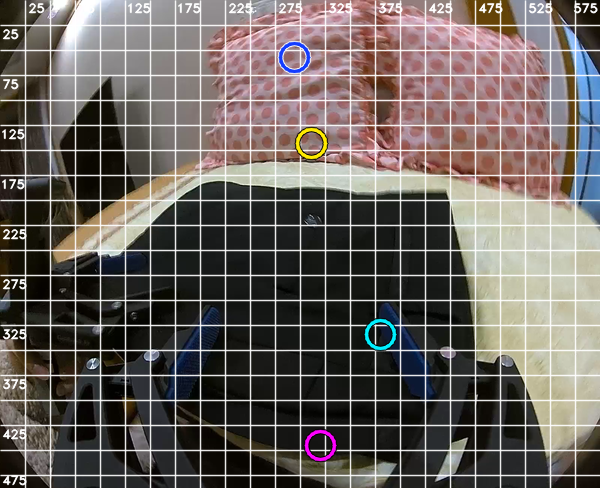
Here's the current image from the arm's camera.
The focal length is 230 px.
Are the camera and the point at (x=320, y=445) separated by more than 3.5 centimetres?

yes

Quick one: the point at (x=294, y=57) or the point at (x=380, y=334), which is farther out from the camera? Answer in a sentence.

The point at (x=294, y=57) is the farther one.

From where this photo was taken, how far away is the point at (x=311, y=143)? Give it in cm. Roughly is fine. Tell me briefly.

Estimated at 47 centimetres.

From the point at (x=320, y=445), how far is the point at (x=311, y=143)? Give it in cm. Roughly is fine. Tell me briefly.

Just about 50 centimetres.

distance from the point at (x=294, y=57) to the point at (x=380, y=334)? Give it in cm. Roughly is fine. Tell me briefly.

Roughly 57 centimetres in a straight line.

